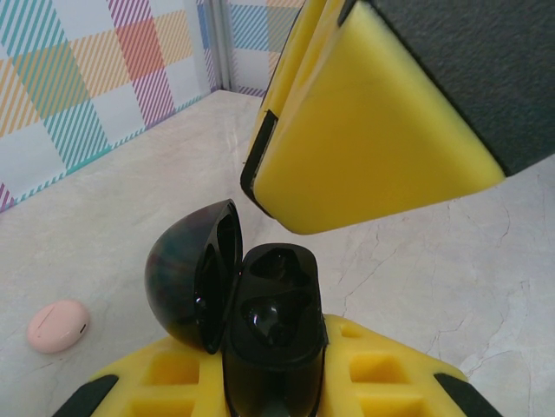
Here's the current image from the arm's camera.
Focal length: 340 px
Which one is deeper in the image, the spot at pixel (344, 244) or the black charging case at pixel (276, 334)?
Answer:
The spot at pixel (344, 244).
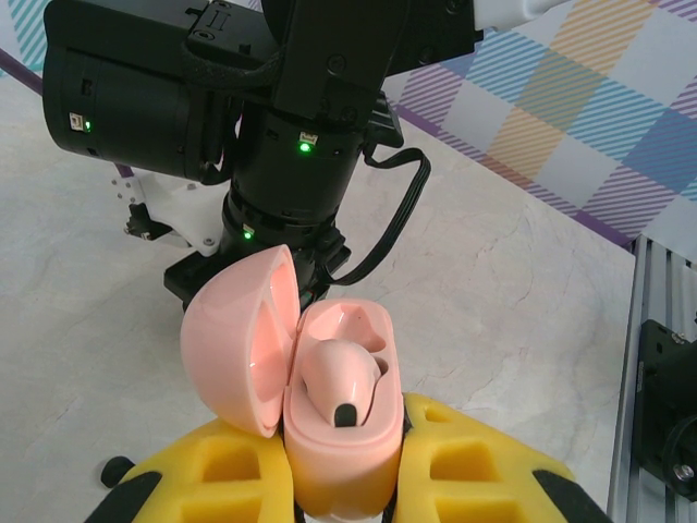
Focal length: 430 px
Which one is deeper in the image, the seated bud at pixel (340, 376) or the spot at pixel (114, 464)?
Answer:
The spot at pixel (114, 464).
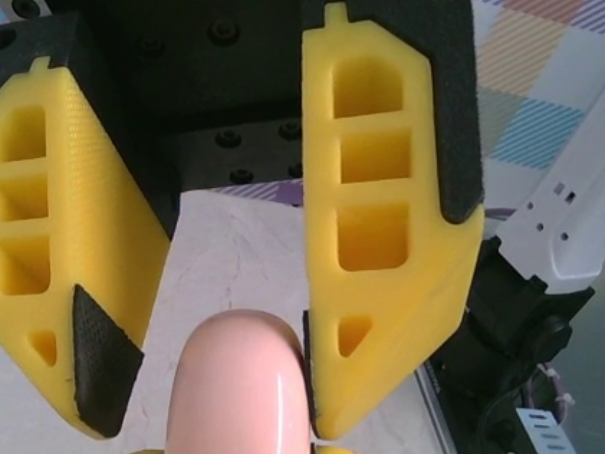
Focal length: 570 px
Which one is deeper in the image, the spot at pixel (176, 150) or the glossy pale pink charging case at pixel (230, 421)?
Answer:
The spot at pixel (176, 150).
